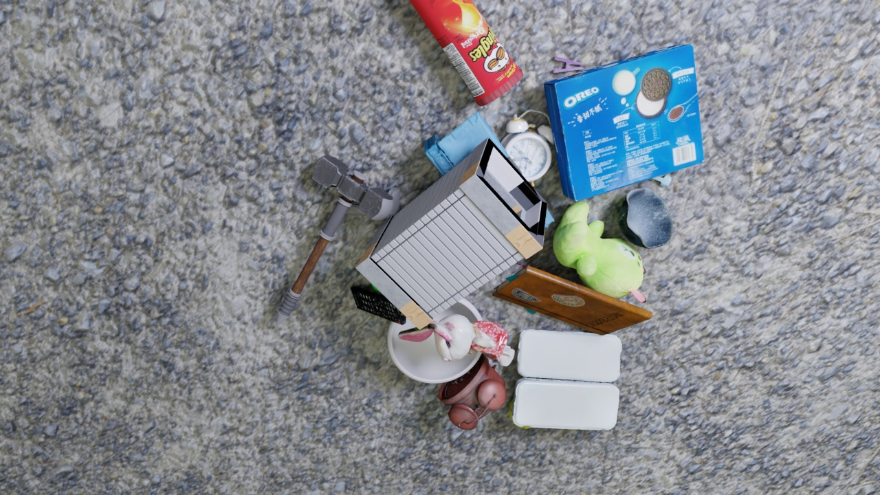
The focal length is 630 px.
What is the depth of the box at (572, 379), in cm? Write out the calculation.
Edge pixels: (514, 390), (619, 390)
Physical size across the view ~ 19.9 cm
Apparent size = 619 - 514 = 105 px
Distance = focal length * physical size / apparent size = 630 * 19.9 / 105 = 119.4 cm
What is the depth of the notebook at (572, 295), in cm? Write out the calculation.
Edge pixels: (493, 294), (652, 315)
Physical size across the view ~ 28.4 cm
Apparent size = sqrt((652 - 493)**2 + (315 - 294)**2) = 160 px
Distance = focal length * physical size / apparent size = 630 * 28.4 / 160 = 111.8 cm
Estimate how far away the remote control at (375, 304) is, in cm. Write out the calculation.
Edge pixels: (353, 296), (405, 316)
Physical size across the view ~ 10.0 cm
Apparent size = sqrt((405 - 353)**2 + (316 - 296)**2) = 56 px
Distance = focal length * physical size / apparent size = 630 * 10.0 / 56 = 112.5 cm
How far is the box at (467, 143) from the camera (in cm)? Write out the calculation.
Edge pixels: (470, 116), (548, 227)
Physical size across the view ~ 22.8 cm
Apparent size = sqrt((548 - 470)**2 + (227 - 116)**2) = 136 px
Distance = focal length * physical size / apparent size = 630 * 22.8 / 136 = 105.6 cm
